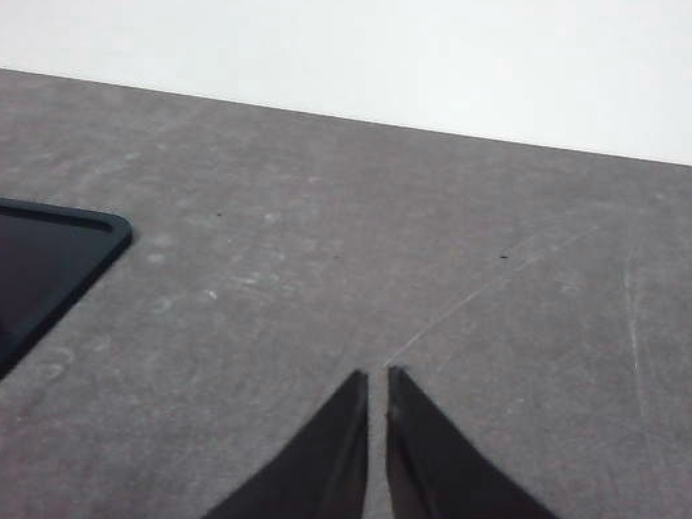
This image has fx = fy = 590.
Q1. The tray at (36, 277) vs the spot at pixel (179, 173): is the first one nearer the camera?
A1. yes

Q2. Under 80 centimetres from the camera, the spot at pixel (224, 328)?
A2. yes

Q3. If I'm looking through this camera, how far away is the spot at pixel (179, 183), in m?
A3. 0.518 metres

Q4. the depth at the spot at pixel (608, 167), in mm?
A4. 660 millimetres

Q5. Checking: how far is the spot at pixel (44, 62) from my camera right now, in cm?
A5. 74.1 centimetres

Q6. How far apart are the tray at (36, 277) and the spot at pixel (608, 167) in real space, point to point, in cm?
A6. 57.4 centimetres

